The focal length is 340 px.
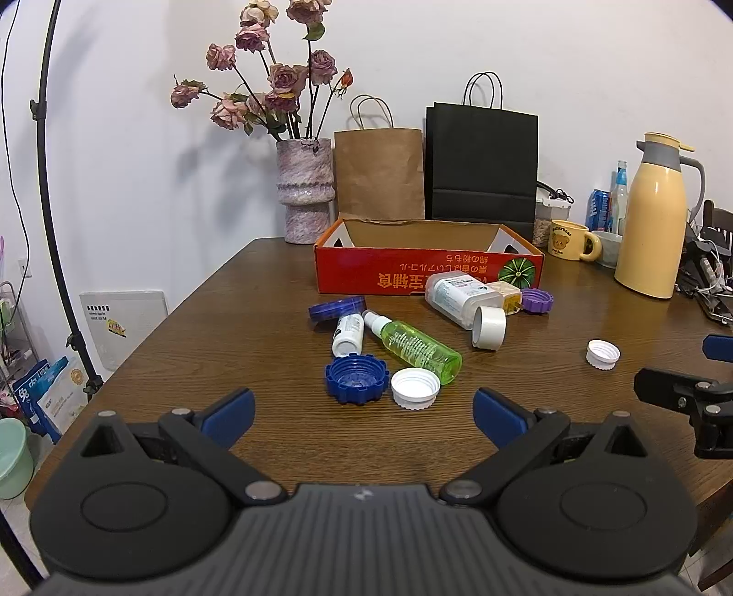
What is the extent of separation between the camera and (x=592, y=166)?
0.761m

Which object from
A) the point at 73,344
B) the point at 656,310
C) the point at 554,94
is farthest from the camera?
the point at 554,94

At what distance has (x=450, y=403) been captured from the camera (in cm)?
27.4

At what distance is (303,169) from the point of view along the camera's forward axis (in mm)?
679

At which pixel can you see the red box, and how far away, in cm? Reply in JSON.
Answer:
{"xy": [429, 270], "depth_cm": 46.1}

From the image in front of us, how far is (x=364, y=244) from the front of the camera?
68.3cm

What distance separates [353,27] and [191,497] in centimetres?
93.1

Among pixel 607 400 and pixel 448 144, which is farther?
pixel 448 144

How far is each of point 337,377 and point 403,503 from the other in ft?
0.776

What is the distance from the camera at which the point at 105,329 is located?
985 mm

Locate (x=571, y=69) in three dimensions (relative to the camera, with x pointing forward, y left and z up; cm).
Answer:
(64.5, -57.3, 65.4)

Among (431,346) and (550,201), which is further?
(550,201)

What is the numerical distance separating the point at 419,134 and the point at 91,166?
3.273 feet

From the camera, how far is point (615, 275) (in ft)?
1.829

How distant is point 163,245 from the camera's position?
87.4cm

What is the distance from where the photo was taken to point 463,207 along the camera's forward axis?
72.0 cm

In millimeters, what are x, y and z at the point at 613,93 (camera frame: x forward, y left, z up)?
(658, -735, 627)

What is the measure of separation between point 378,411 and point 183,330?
10.95 inches
